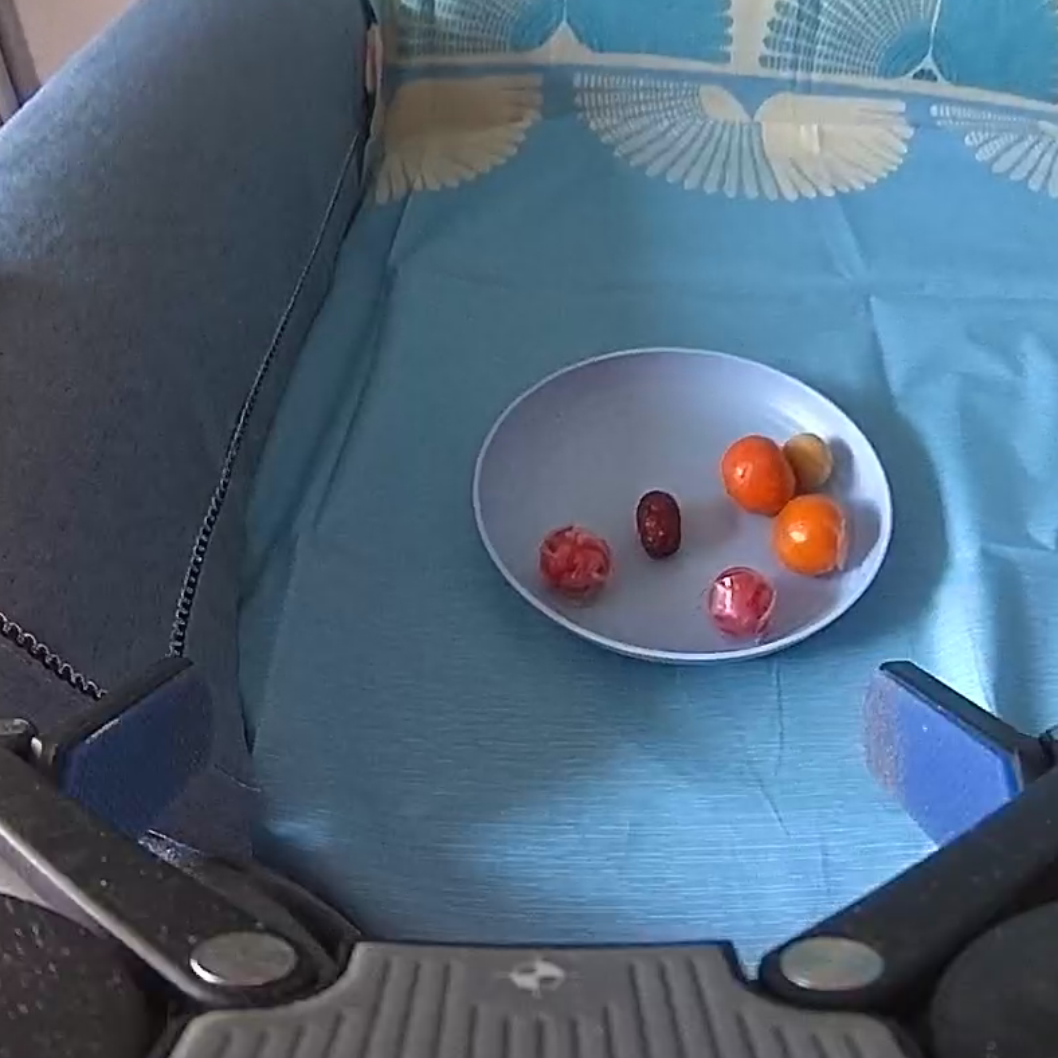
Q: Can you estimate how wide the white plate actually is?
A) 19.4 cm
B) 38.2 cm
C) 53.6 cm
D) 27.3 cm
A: A
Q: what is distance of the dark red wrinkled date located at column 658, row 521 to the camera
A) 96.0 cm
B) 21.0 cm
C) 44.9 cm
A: C
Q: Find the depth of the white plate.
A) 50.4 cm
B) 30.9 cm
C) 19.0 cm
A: A
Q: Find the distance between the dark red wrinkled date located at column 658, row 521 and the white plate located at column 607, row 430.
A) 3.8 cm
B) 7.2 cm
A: B
